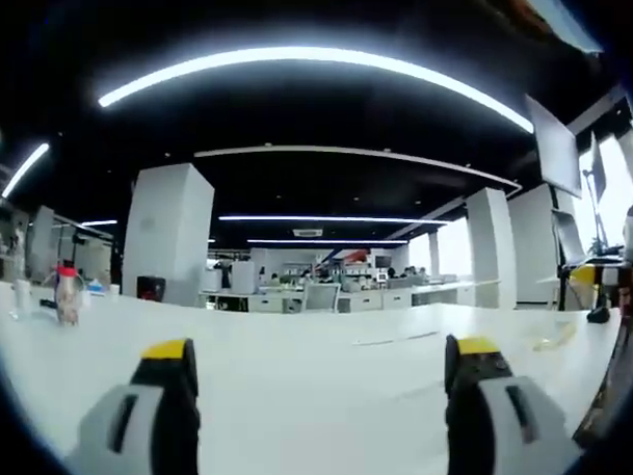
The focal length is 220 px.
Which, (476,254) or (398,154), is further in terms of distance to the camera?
(476,254)

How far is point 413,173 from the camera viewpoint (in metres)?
3.398

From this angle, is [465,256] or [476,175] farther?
[465,256]

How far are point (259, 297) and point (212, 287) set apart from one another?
686 mm

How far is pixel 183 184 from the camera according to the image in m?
2.640

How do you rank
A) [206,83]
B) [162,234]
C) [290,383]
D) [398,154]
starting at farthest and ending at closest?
[398,154], [162,234], [206,83], [290,383]

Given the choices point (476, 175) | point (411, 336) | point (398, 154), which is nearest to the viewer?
point (411, 336)

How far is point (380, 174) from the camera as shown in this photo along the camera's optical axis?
11.413ft

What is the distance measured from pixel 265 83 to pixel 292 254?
4.164 metres

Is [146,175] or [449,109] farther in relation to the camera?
[146,175]

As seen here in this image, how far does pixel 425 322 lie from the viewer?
0.725 meters

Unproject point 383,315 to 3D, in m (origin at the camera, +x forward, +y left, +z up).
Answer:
(0.997, -0.329, -0.385)

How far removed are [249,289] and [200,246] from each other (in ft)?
4.405

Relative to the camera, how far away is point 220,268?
2.766 metres

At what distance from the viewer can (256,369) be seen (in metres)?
0.370

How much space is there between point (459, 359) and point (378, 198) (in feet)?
14.991

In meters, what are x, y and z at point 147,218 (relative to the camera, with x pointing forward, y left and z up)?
(2.490, 2.486, 0.280)

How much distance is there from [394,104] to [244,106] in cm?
167.0

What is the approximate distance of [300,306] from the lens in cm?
236.0

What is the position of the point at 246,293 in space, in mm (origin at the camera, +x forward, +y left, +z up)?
(2440, 825, -663)

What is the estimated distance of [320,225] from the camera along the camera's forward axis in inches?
210.50

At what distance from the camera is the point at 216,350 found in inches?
17.79

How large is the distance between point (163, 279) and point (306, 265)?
3606 millimetres
